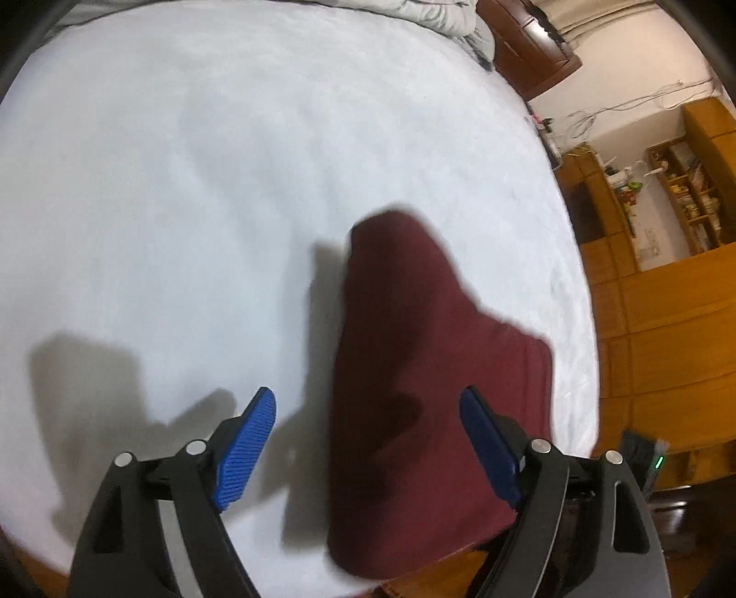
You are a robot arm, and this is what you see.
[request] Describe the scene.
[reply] A gripper with two dark arms and blue pads is positioned over a large white surface that looks like a bed, with a dark red cloth between its fingers. Orange-brown wooden furniture with shelves of small items stands on the right. A grey fabric lies along the top edge.
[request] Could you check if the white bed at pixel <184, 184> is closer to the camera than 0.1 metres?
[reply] no
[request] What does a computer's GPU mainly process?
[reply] Graphics and parallel computations.
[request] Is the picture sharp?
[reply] No, it's somewhat blurry.
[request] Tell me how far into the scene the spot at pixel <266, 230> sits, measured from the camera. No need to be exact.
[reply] It's roughly 0.18 metres from the lens.
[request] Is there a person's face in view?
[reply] No, no face is visible.
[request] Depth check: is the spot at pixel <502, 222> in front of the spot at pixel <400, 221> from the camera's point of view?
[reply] no
